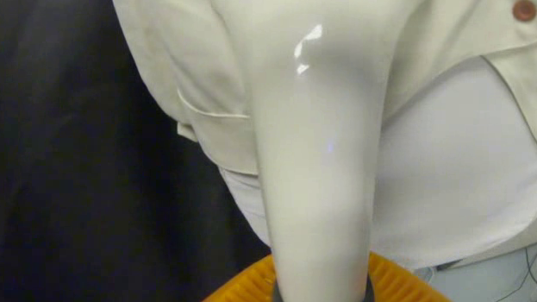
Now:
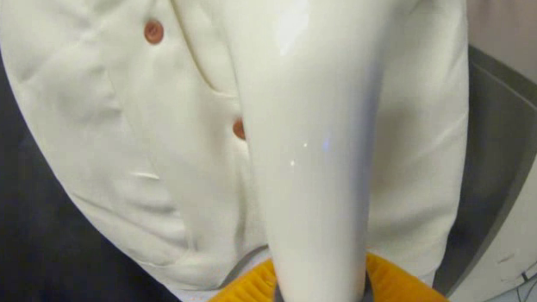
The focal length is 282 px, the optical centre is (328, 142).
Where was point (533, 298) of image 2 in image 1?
out of view
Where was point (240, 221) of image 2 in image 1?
[463, 18]
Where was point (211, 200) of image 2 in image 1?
out of view
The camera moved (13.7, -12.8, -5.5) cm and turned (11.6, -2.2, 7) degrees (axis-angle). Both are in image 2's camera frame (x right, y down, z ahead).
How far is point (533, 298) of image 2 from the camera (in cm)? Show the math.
In image 1: out of view, so can't triangulate
Depth ≈ 64.7 cm
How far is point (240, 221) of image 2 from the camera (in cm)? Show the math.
In image 1: (463, 18)
Lens distortion: too large to triangulate
Depth ≈ 19.7 cm
